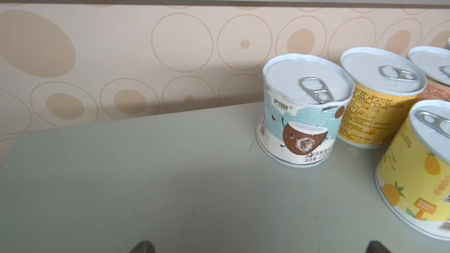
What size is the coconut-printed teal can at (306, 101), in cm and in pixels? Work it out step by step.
Actual size: about 9.5 cm
Edge pixels: (299, 167), (311, 55)
Size in pixels = sqrt((311 - 299)^2 + (167 - 55)^2) = 113 px
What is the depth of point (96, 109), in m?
0.467
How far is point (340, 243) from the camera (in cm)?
16.1
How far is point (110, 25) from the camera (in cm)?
38.1
